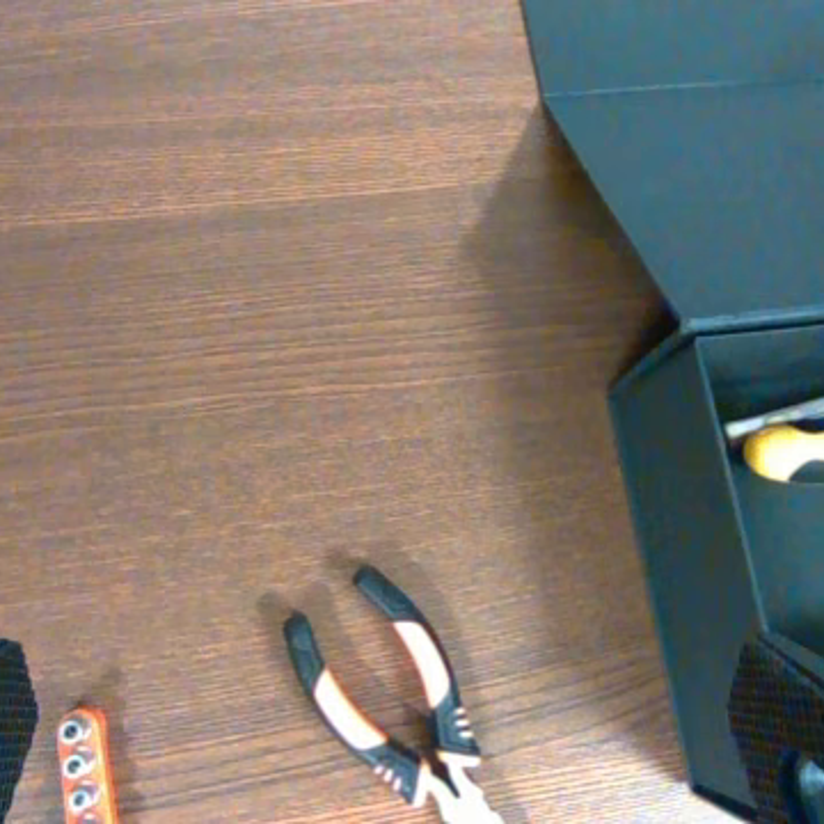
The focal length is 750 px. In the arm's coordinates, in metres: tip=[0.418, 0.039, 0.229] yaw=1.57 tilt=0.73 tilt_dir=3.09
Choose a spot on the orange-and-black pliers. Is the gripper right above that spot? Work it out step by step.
Orange-and-black pliers: pixel (426, 777)
Spot straight below the gripper: (354, 639)
Offset right in the image ≈ 0.030 m
Offset up in the image ≈ -0.053 m
Image right, in the arm's axes = (cos(yaw), sin(yaw)) = (cos(1.57), sin(1.57)) = (0.001, 1.000)
Image up, in the arm's axes = (-sin(yaw), cos(yaw)) = (-1.000, 0.001)
Move = offset right × image right + offset up × image up = 0.030 × (0.001, 1.000) + (-0.053) × (-1.000, 0.001) = (0.053, 0.030) m
Goal = tip + move = (0.418, 0.039) + (0.053, 0.030) = (0.471, 0.069) m
Length of the move = √(0.053² + 0.030²) = 0.061 m
Lined up (within 0.02 m)? 0.061 ≥ 0.02, so no
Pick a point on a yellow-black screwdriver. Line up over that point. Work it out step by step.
Yellow-black screwdriver: pixel (793, 456)
Spot straight below the gripper: (354, 639)
Offset right in the image ≈ 0.192 m
Offset up in the image ≈ 0.079 m
Image right, in the arm's axes = (cos(yaw), sin(yaw)) = (cos(1.57), sin(1.57)) = (0.001, 1.000)
Image up, in the arm's axes = (-sin(yaw), cos(yaw)) = (-1.000, 0.001)
Move = offset right × image right + offset up × image up = 0.192 × (0.001, 1.000) + 0.079 × (-1.000, 0.001) = (-0.079, 0.192) m
Goal = tip + move = (0.418, 0.039) + (-0.079, 0.192) = (0.339, 0.231) m
Length of the move = √((-0.079)² + 0.192²) = 0.208 m
Lined up before moving (within 0.02 m)? 0.208 ≥ 0.02, so no
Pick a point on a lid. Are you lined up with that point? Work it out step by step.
Lid: pixel (809, 207)
Spot straight below the gripper: (354, 639)
Offset right in the image ≈ 0.203 m
Offset up in the image ≈ 0.191 m
Image right, in the arm's axes = (cos(yaw), sin(yaw)) = (cos(1.57), sin(1.57)) = (0.001, 1.000)
Image up, in the arm's axes = (-sin(yaw), cos(yaw)) = (-1.000, 0.001)
Move = offset right × image right + offset up × image up = 0.203 × (0.001, 1.000) + 0.191 × (-1.000, 0.001) = (-0.191, 0.203) m
Goal = tip + move = (0.418, 0.039) + (-0.191, 0.203) = (0.227, 0.242) m
Length of the move = √((-0.191)² + 0.203²) = 0.279 m
Lined up (within 0.02 m)? 0.279 ≥ 0.02, so no
